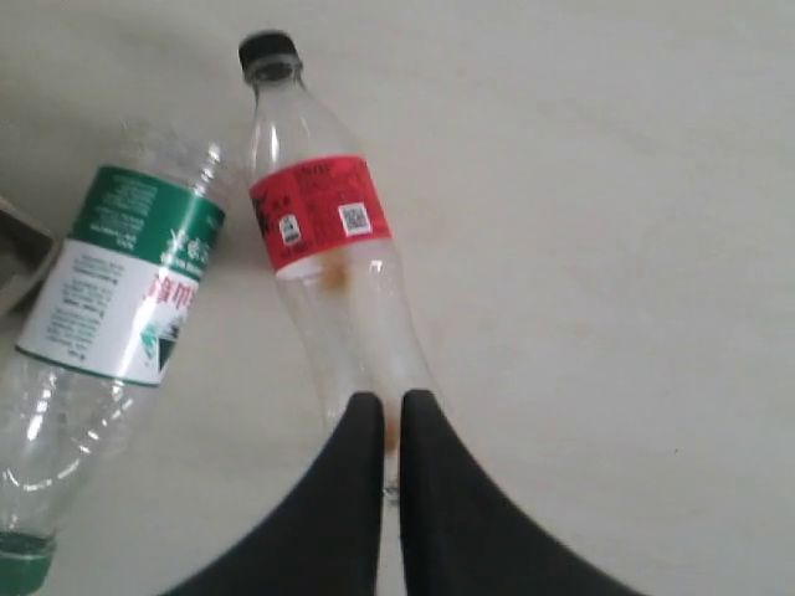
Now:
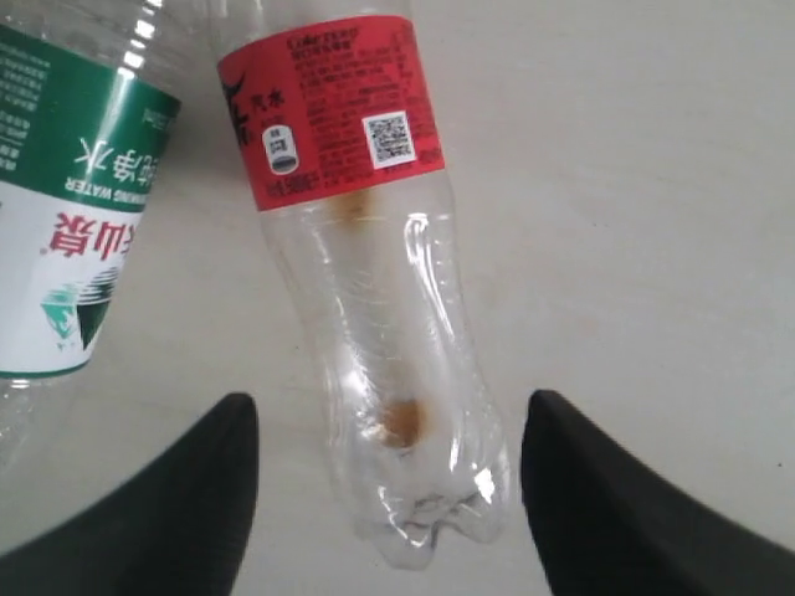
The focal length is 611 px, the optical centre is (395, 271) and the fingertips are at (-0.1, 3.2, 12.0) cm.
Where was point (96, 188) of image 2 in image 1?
[177, 261]
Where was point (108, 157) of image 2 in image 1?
[185, 241]
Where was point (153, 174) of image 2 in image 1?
[208, 258]
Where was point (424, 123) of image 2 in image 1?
[375, 210]
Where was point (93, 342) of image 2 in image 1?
[165, 368]
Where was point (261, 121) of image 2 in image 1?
[277, 215]
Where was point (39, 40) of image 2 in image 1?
[150, 176]
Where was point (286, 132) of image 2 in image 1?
[293, 218]
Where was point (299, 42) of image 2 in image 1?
[299, 171]
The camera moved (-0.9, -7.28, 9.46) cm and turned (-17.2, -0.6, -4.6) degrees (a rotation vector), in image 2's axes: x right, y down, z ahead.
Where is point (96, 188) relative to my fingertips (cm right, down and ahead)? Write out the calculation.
Same point in image 1: (177, 261)
Lens distortion: small
Without the rotation = (177, 261) rotated by (17.2, 0.6, 4.6) degrees = (181, 53)
Parallax in y = 53 - 188 = -135 px
Pixels from centre = 53 - 271 = -218 px
Depth = (focal length × move down - pixels from centre × move ahead) / parallax = (611 × (-7.28) - (-218) × 9.46) / (-135) = (-4448.08 - (-2062.28)) / (-135) = -2385.8 / (-135) = 17.7 cm
Right of the camera = (x - centre x) × depth / focal length = (96 - 395) × 17.7 / 611 = -8.7 cm
Down from the camera = (y - centre y) × depth / focal length = (188 - 271) × 17.7 / 611 = -2.4 cm
From the fingertips = (right, down, depth) - fingertips = (-8.7, -2.4, 17.7) - (-0.1, 3.2, 12.0) = (-8.6, -5.6, 5.7) cm
Would closing now pinch that exact spot? no
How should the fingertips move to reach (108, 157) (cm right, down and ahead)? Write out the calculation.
Same point in image 1: (185, 241)
Lens distortion: small
Without the rotation = (185, 241) rotated by (17.2, 0.6, 4.6) degrees = (189, 31)
Parallax in y = 31 - 157 = -126 px
Pixels from centre = 31 - 271 = -240 px
Depth = (focal length × move down - pixels from centre × move ahead) / parallax = (611 × (-7.28) - (-240) × 9.46) / (-126) = (-4448.08 - (-2270.4)) / (-126) = -2177.68 / (-126) = 17.3 cm
Right of the camera = (x - centre x) × depth / focal length = (108 - 395) × 17.3 / 611 = -8.1 cm
Down from the camera = (y - centre y) × depth / focal length = (157 - 271) × 17.3 / 611 = -3.2 cm
From the fingertips = (right, down, depth) - fingertips = (-8.1, -3.2, 17.3) - (-0.1, 3.2, 12.0) = (-8.0, -6.4, 5.3) cm
Would closing now pinch that exact spot? no
